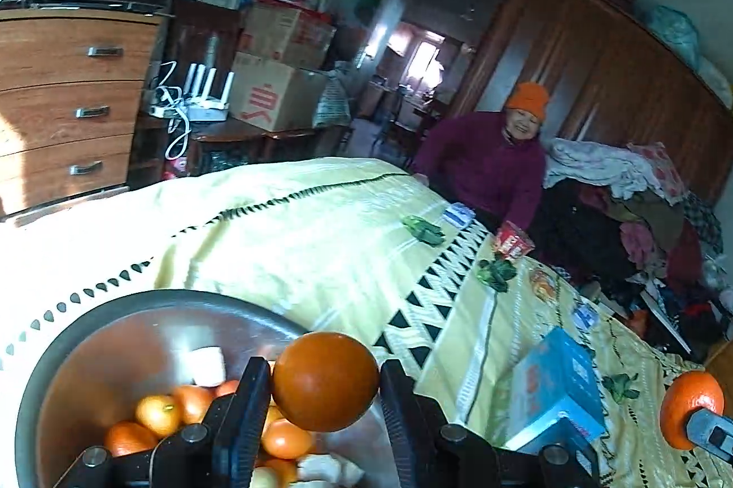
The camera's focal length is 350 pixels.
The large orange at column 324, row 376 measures 34 mm across.
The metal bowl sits 220 mm from the camera.
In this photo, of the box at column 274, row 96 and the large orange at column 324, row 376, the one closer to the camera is the large orange.
